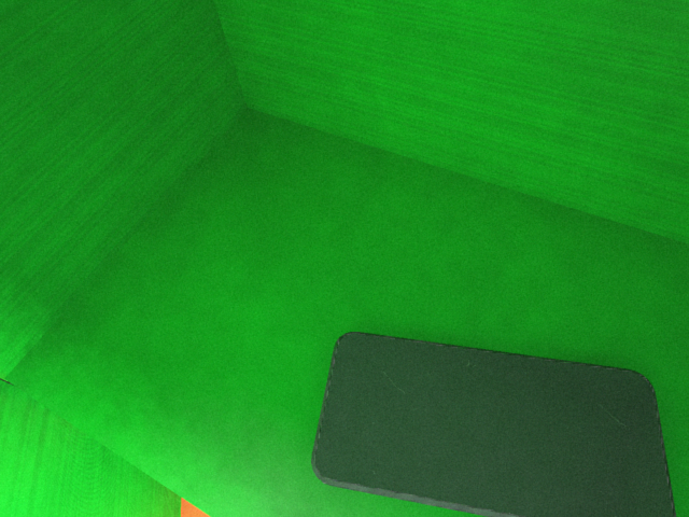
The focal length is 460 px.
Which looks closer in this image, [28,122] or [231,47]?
[28,122]

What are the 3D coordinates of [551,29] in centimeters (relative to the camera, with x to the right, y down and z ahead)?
(8.9, -9.8, 19.8)

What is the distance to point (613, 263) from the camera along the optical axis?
0.813 feet

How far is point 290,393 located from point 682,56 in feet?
0.720

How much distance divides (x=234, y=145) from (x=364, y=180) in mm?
97

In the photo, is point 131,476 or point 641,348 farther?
point 131,476

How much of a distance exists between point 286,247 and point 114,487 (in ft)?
0.738

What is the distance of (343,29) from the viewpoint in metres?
0.248

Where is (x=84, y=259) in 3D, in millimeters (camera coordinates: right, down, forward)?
(-145, 0, 259)

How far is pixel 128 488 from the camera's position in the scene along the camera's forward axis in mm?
352

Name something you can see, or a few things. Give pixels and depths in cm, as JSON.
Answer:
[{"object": "phone", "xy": [490, 431], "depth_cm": 20.0}]

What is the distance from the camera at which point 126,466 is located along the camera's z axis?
355 millimetres

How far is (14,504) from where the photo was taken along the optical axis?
239 millimetres

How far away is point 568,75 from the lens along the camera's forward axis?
21.0cm

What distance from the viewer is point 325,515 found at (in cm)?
19.5

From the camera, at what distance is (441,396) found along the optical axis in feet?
0.687

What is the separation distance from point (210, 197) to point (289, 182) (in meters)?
0.051

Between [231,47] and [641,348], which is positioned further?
[231,47]
